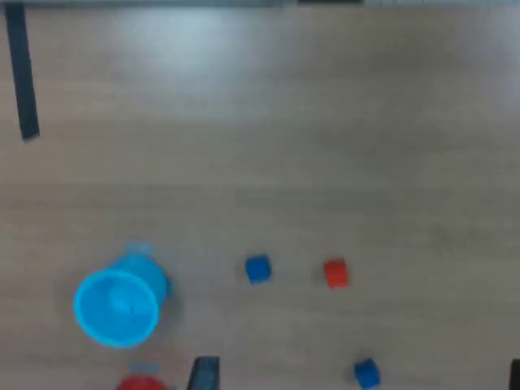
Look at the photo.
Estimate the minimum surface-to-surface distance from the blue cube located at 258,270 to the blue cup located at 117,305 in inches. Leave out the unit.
4.0
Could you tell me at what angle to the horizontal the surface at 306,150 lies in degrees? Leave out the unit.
0
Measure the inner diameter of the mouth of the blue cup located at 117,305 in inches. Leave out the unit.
3.5
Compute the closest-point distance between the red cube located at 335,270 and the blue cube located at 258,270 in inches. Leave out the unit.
2.6
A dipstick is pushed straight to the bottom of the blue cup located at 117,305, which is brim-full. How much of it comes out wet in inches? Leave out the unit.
2.7
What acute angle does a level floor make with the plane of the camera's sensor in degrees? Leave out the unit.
17
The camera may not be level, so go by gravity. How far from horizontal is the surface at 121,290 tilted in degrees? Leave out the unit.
1
